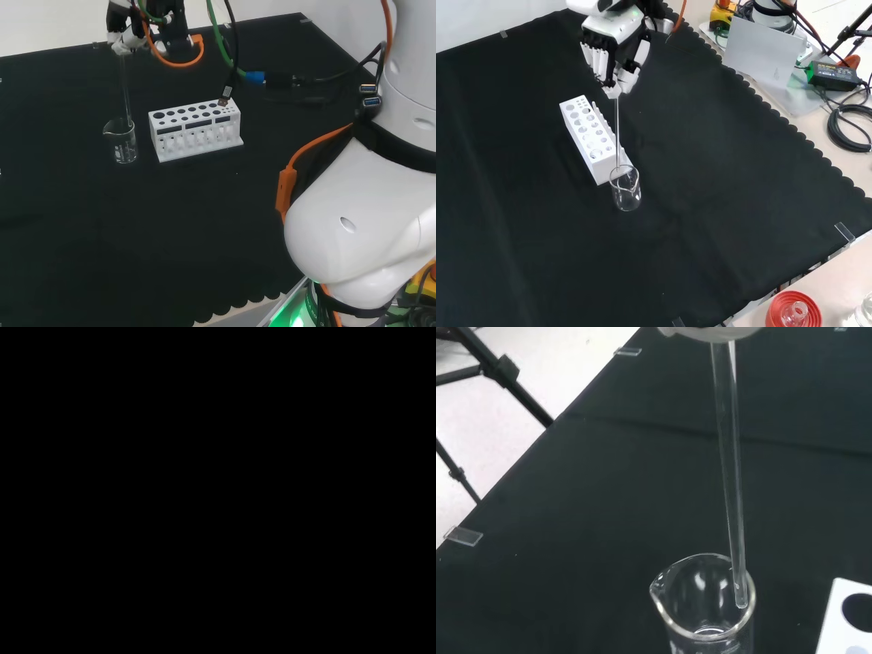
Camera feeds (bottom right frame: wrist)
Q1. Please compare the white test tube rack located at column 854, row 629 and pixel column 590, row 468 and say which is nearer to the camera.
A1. the white test tube rack located at column 854, row 629

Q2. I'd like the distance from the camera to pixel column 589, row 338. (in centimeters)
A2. around 262.3 centimeters

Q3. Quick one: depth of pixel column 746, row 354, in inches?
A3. around 28.7 inches

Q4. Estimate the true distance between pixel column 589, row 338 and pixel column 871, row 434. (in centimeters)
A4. around 231.0 centimeters

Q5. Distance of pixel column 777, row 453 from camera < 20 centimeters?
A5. no

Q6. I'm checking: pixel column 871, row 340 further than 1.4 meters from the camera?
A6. no

